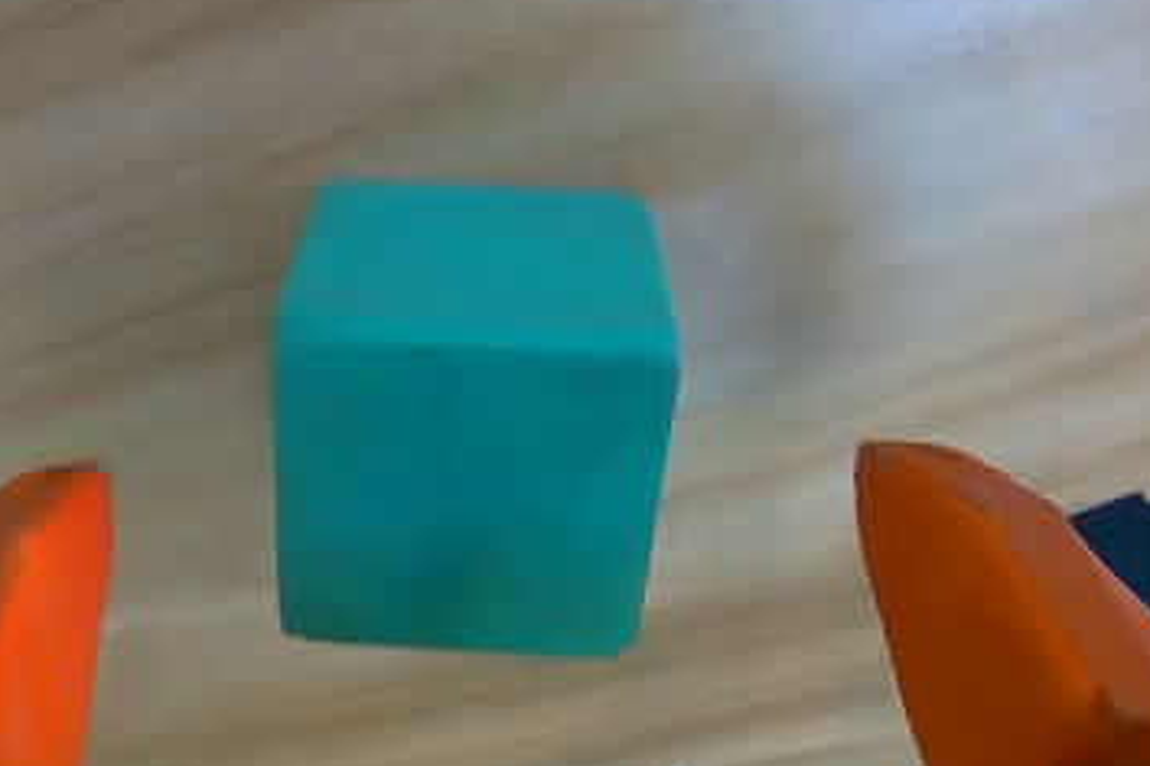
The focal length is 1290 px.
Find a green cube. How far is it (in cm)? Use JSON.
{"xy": [474, 418], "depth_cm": 12.8}
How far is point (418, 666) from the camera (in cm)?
19.9
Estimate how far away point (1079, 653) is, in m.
0.098
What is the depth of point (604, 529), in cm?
13.4
